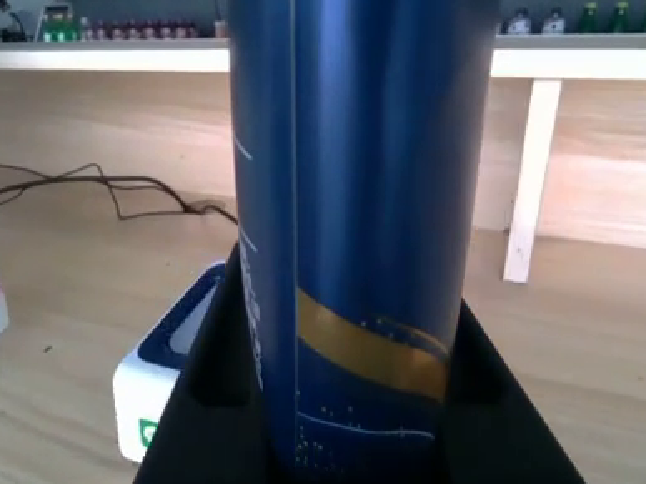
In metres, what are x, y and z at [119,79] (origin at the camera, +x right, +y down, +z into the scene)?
(-0.236, -0.188, 0.629)

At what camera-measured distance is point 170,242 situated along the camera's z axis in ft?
1.765

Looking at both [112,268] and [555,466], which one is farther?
[112,268]

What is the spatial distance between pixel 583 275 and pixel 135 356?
0.369 metres

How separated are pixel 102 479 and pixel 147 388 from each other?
0.062 metres

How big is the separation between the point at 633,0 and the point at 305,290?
2.048m

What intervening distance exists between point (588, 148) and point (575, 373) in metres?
0.227

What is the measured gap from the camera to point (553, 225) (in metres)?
0.533

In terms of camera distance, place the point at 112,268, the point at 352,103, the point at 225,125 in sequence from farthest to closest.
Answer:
the point at 225,125, the point at 112,268, the point at 352,103

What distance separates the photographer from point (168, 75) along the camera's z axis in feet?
1.994

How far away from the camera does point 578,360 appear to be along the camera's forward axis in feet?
1.189

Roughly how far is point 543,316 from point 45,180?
24.37 inches

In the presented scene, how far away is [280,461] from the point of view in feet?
0.232

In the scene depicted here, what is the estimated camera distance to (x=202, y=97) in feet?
1.985

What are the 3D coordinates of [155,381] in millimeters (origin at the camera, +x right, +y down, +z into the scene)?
(-79, 67, 254)

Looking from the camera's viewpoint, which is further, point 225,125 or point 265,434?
point 225,125

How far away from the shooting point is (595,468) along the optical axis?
0.280m

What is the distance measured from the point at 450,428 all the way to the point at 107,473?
257 millimetres

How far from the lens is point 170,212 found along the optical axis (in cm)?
61.3

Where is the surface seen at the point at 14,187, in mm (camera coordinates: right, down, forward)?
(-396, -71, 685)

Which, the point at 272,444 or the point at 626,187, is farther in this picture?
the point at 626,187

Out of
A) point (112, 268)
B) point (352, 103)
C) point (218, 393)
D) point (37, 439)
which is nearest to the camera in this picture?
point (352, 103)

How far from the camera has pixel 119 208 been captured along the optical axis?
23.85 inches
